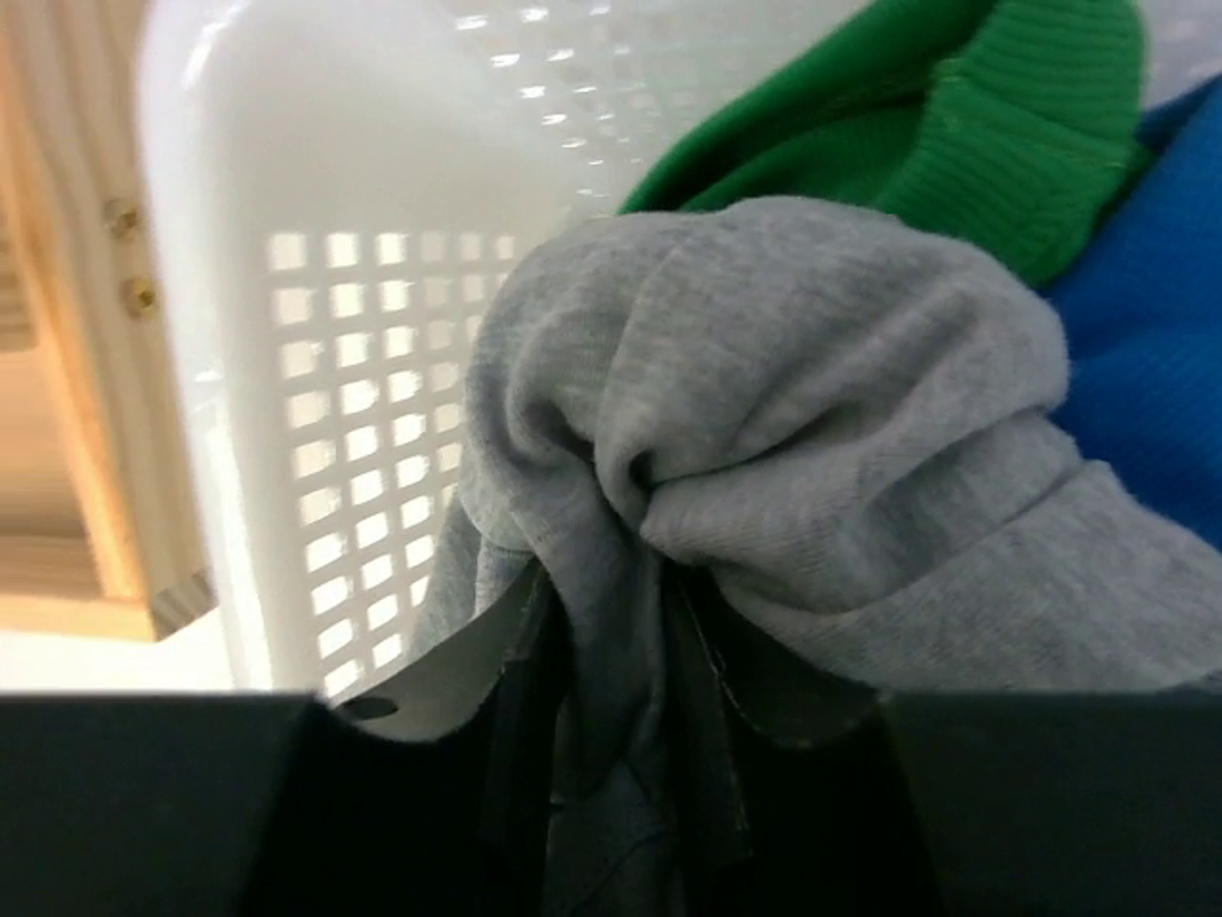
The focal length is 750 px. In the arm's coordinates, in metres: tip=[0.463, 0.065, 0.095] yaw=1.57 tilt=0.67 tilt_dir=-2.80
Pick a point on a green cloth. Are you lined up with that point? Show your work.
Green cloth: at (974, 119)
Spot straight below the gripper: (609, 564)
Gap right in the picture ≈ 0.060 m
Gap up in the picture ≈ 0.079 m
Picture right, in the arm's axes = (cos(yaw), sin(yaw)) = (cos(1.57), sin(1.57)) = (0.001, 1.000)
Picture up, in the arm's axes = (-sin(yaw), cos(yaw)) = (-1.000, 0.001)
Move = gap right * picture right + gap up * picture up = 0.060 * (0.001, 1.000) + 0.079 * (-1.000, 0.001) = (-0.079, 0.060) m
Target = tip + move = (0.463, 0.065) + (-0.079, 0.060) = (0.384, 0.125) m
Distance to move = sqrt((-0.079)^2 + 0.060^2) = 0.099 m
Lined up (within 0.02 m)? 0.099 >= 0.02, so no
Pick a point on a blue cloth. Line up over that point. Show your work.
Blue cloth: at (1138, 300)
Spot straight below the gripper: (609, 564)
Gap right in the picture ≈ 0.090 m
Gap up in the picture ≈ 0.051 m
Picture right, in the arm's axes = (cos(yaw), sin(yaw)) = (cos(1.57), sin(1.57)) = (0.001, 1.000)
Picture up, in the arm's axes = (-sin(yaw), cos(yaw)) = (-1.000, 0.001)
Move = gap right * picture right + gap up * picture up = 0.090 * (0.001, 1.000) + 0.051 * (-1.000, 0.001) = (-0.051, 0.090) m
Target = tip + move = (0.463, 0.065) + (-0.051, 0.090) = (0.412, 0.155) m
Distance to move = sqrt((-0.051)^2 + 0.090^2) = 0.103 m
Already lined up (within 0.02 m)? 0.103 >= 0.02, so no
